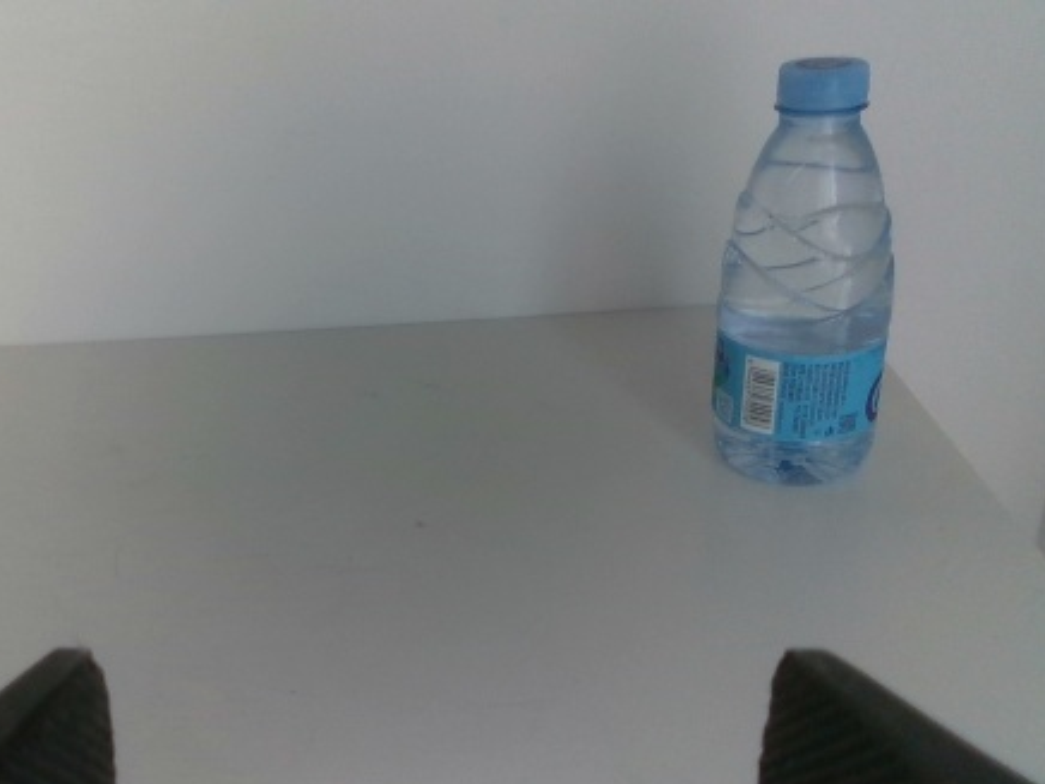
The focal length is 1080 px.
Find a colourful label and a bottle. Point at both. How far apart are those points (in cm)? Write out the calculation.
Colourful label: pixel (792, 396), depth ~ 41.8 cm
Bottle: pixel (806, 291), depth ~ 40.5 cm
Difference across the image ~ 3.9 cm
Depth difference = 41.8 - 40.5 = 1.3 cm
Straight-line distance = sqrt(difference across the image**2 + depth difference**2) = sqrt(3.9**2 + 1.3**2) = 4.1 cm
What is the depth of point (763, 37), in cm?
55.8
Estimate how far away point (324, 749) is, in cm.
33.9
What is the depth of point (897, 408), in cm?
50.9
